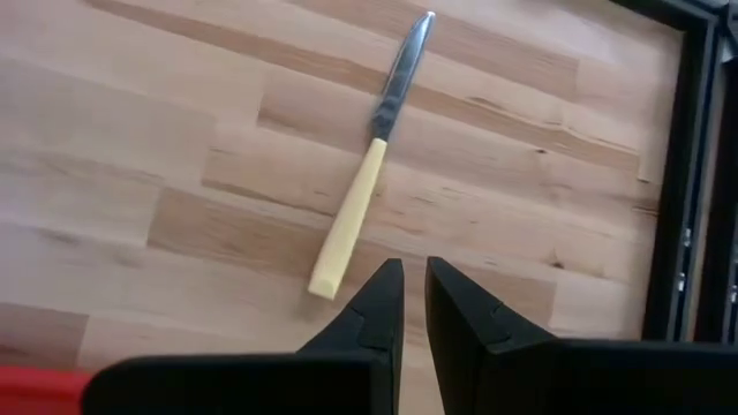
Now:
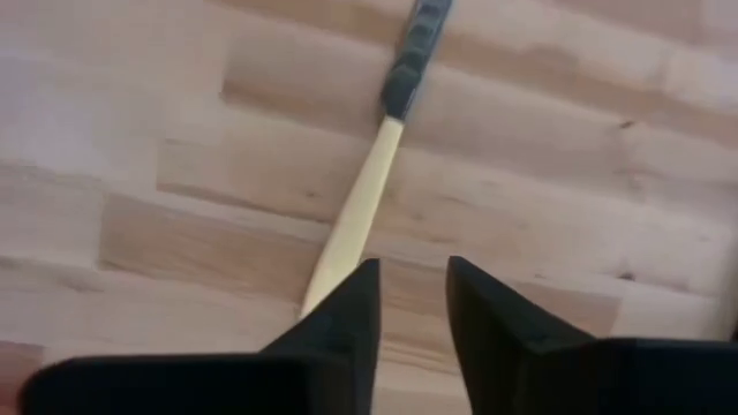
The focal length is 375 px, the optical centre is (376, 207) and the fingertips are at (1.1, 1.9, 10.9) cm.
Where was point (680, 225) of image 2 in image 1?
[590, 225]
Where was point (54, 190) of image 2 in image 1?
[122, 182]
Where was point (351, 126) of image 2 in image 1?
[347, 144]
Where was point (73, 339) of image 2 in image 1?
[113, 308]
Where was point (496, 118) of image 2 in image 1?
[450, 143]
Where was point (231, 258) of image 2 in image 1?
[252, 241]
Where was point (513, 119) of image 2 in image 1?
[462, 144]
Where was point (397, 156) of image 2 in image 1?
[382, 167]
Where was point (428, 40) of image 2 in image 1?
[402, 88]
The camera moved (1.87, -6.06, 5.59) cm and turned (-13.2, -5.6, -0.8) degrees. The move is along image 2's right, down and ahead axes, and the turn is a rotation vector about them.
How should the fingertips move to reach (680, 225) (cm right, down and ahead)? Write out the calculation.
Match in image 1: (590, 225)
Lens distortion: small
Without the rotation = (590, 225) rotated by (13.2, 5.6, 0.8) degrees = (646, 140)
Shift in y = 140 − 225 = -85 px
Pixels from centre = 140 − 207 = -67 px
Depth = (focal length × move down − pixels from centre × move ahead) ÷ shift = (375 × (-6.06) − (-67) × 5.59) ÷ (-85) = (-2272.5 − (-374.53)) ÷ (-85) = -1897.97 ÷ (-85) = 22.3 cm
Right of the camera ≈ 18.4 cm
Down from the camera ≈ 1.1 cm
From the fingertips = (right, down, depth) − fingertips = (18.4, 1.1, 22.3) − (1.1, 1.9, 10.9) = (17.3, -0.8, 11.4) cm
Would the fingertips close on that exact spot? no
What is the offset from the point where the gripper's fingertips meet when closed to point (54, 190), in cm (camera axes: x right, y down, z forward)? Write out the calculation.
Match in image 1: (122, 182)
Lens distortion: small
Without the rotation = (122, 182) rotated by (13.2, 5.6, 0.8) degrees = (164, 93)
Shift in x = 164 − 54 = 110 px
Pixels from centre = 164 − 376 = -212 px
Depth = (focal length × move right − pixels from centre × move ahead) ÷ shift = (375 × 1.87 − (-212) × 5.59) ÷ 110 = (701.25 − (-1185.08)) ÷ 110 = 1886.33 ÷ 110 = 17.1 cm
Right of the camera ≈ -14.9 cm
Down from the camera ≈ -0.8 cm
From the fingertips = (right, down, depth) − fingertips = (-14.9, -0.8, 17.1) − (1.1, 1.9, 10.9) = (-16.0, -2.7, 6.2) cm
Would the fingertips close on that exact spot? no
